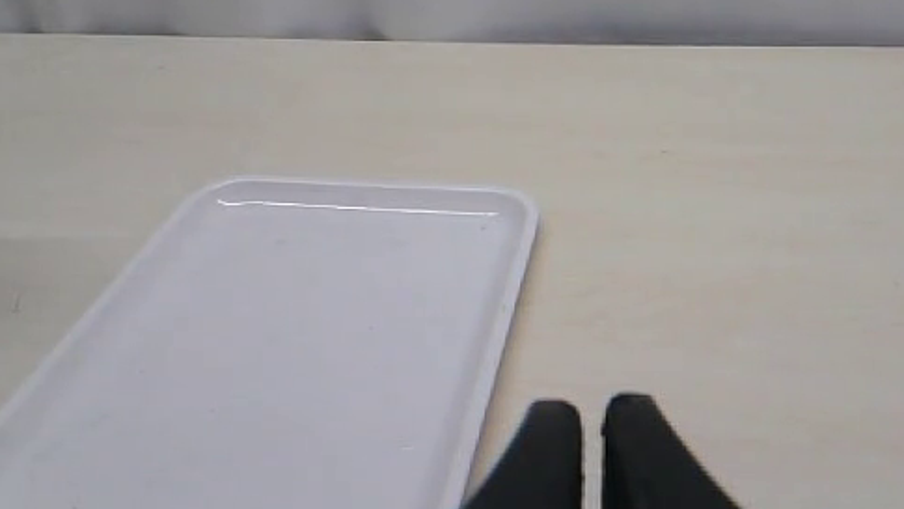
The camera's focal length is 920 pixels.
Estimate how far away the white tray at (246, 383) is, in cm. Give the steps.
Real size ≈ 20.0 cm
Edges: (30, 377), (483, 417)
Size in the image = sqrt((483 - 30)^2 + (417 - 377)^2) = 455 px
Distance from the camera = focal length * real size / size in the image = 920 * 20.0 / 455 = 40.4 cm
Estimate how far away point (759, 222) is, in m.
0.506
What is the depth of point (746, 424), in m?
0.380
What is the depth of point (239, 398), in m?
0.399
